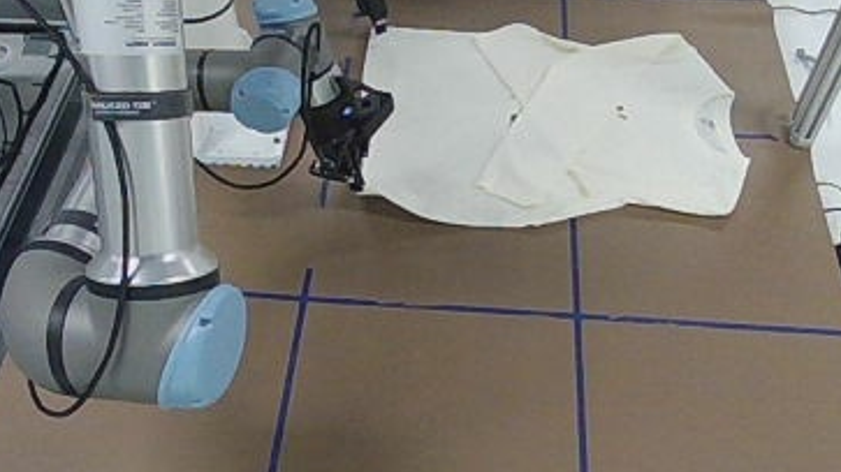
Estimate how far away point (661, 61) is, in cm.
156.8
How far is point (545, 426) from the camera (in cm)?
113.2
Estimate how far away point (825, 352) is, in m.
1.200
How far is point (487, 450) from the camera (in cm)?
111.5
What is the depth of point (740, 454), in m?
1.116
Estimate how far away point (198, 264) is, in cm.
75.0
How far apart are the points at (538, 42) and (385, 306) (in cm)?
66.9
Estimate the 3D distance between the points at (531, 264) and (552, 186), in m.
0.164
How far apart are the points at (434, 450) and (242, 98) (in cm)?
49.6
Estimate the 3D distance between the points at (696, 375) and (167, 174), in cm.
77.7
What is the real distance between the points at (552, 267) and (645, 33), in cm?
59.6
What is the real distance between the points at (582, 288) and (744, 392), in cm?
26.9
